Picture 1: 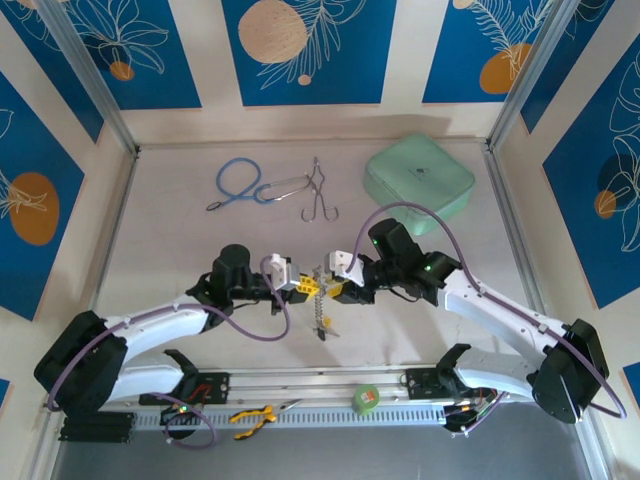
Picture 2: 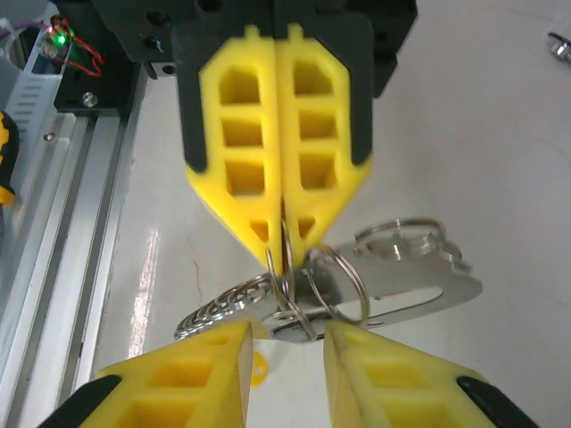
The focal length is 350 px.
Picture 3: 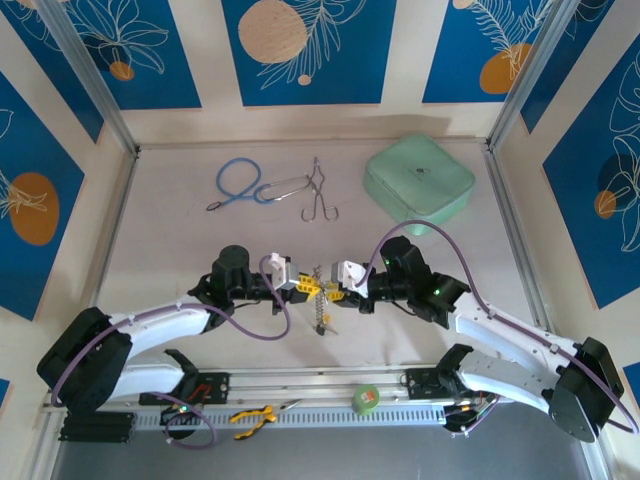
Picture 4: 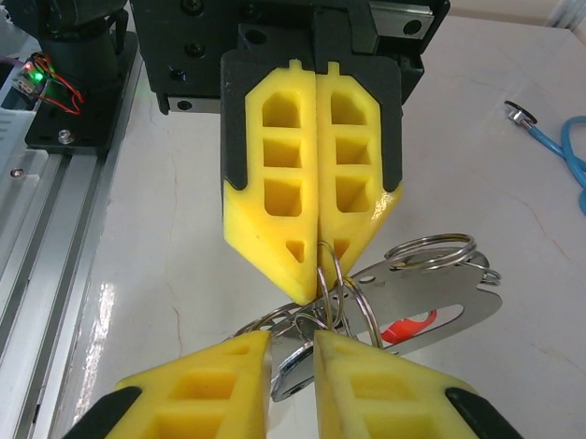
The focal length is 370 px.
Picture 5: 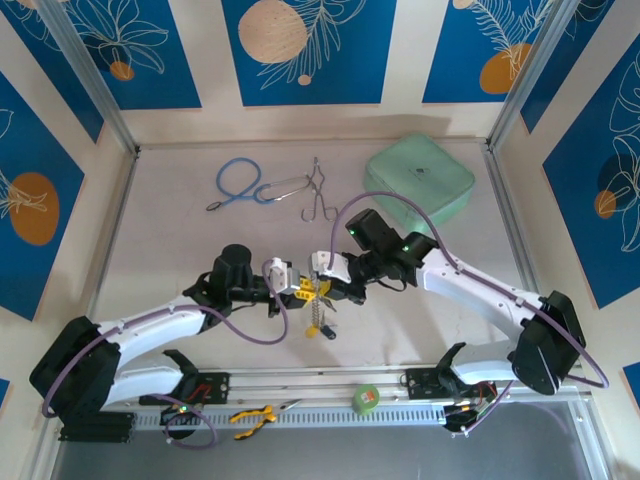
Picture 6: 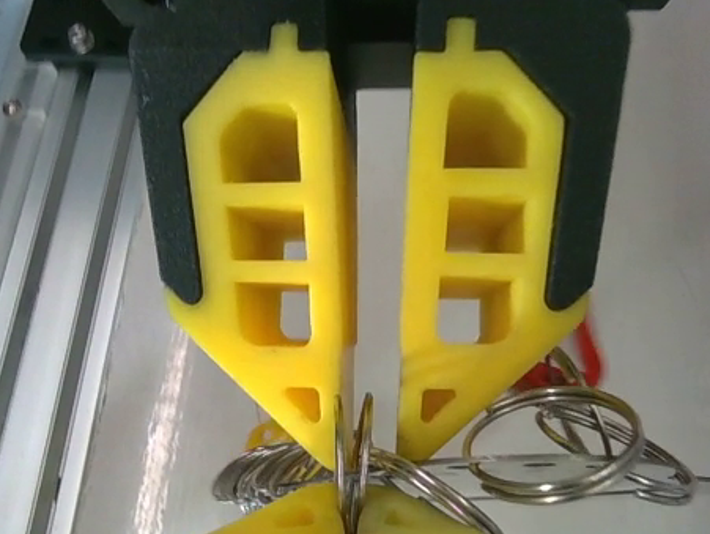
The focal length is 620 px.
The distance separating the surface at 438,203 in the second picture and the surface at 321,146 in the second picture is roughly 245 millimeters.
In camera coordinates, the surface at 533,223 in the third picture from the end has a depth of 367 millimeters.
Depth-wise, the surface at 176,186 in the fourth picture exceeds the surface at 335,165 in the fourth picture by 223 millimeters.
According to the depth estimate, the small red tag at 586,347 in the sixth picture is 262 millimeters from the camera.
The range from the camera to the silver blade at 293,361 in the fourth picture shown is 120 millimeters.
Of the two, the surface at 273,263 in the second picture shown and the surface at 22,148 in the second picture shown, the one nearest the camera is the surface at 273,263 in the second picture shown.
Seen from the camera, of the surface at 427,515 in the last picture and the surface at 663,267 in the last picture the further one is the surface at 663,267 in the last picture.
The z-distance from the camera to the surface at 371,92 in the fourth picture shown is 106 millimeters.
